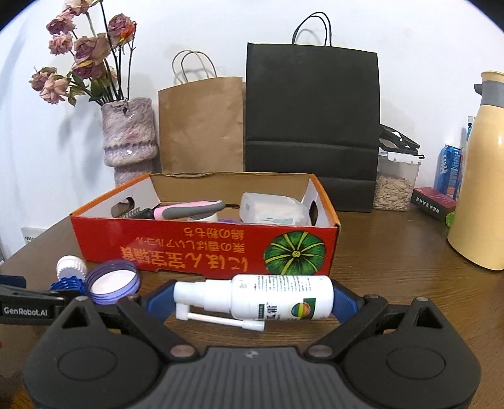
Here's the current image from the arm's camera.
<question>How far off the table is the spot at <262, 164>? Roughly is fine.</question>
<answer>Its height is 8 centimeters.</answer>
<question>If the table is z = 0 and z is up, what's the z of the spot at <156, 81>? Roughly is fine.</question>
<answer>It's 30 centimeters up.</answer>
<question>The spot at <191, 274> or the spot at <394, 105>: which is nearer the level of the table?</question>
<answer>The spot at <191, 274> is lower.</answer>
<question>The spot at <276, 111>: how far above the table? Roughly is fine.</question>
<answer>Its height is 19 centimeters.</answer>
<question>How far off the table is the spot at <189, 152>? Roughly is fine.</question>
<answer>Its height is 10 centimeters.</answer>
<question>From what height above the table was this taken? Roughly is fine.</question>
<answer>The camera is at 16 centimeters.</answer>
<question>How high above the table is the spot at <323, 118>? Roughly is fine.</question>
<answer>It's 18 centimeters up.</answer>
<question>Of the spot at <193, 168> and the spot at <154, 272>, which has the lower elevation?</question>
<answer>It's the spot at <154, 272>.</answer>
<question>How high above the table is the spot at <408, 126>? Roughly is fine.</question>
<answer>Its height is 19 centimeters.</answer>
